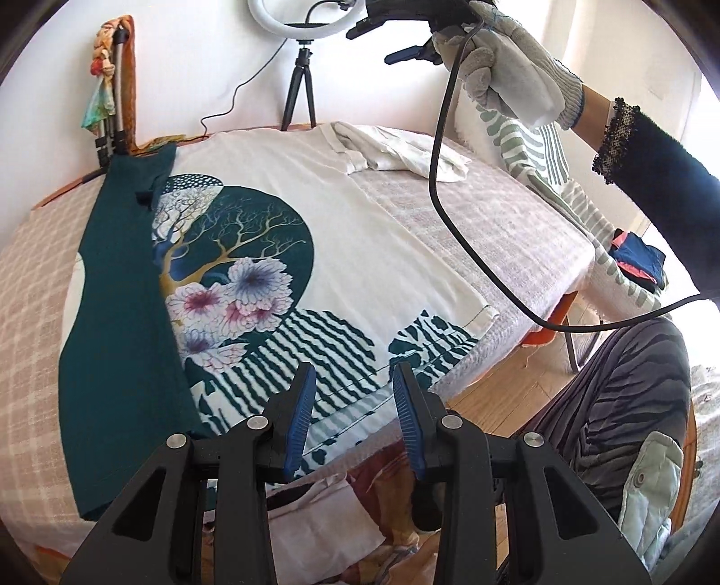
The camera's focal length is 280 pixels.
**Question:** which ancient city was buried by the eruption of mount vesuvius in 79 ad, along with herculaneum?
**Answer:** pompeii

**Question:** For this image, is the camera closer to the spot at pixel column 240, row 198 or not, when compared with the spot at pixel column 248, row 96?
**Answer:** Yep.

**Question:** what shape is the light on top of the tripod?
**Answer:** it's shaped like a ring.

**Question:** Distance from camera to the spot at pixel column 276, row 80: does it exceed 9 inches?
**Answer:** Yep.

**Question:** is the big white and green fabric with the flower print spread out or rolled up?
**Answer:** it's spread out, with a green part folded over on the left.

**Question:** the depth at the spot at pixel column 209, row 131 in inches? Roughly is fine. Tell me briefly.
**Answer:** About 17 inches from the camera.

**Question:** Tell me how far into the scene the spot at column 374, row 234 sits, measured from the camera. (in inches) Roughly is fine. Answer in a sentence.
**Answer:** The camera is 10 inches from the spot at column 374, row 234.

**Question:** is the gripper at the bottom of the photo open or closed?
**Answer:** it's open, with a gap between its two fingers.

